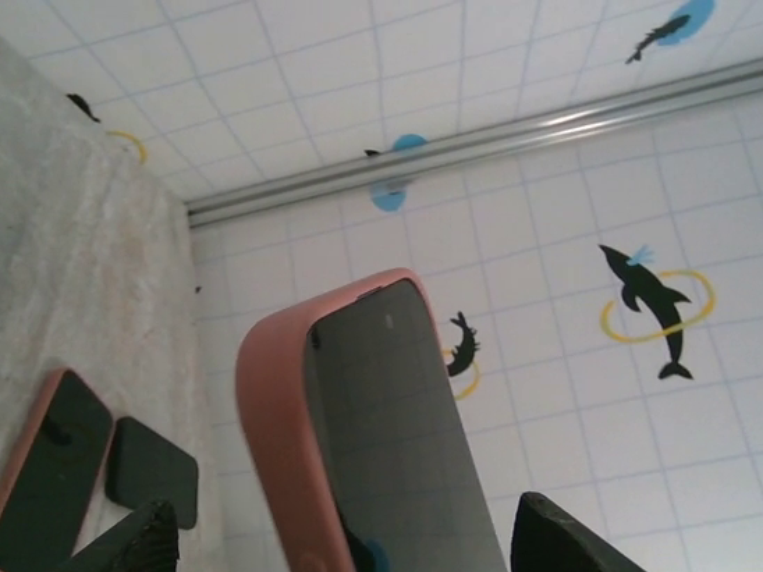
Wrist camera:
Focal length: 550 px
> Suppose the arm on whichever side of the frame is closer handles the dark slab at pixel 152,471. Is that the right-side arm?
No.
> From which side should air be blown at the dark slab at pixel 152,471 to move it toward the photo's middle, left or right?
Left.
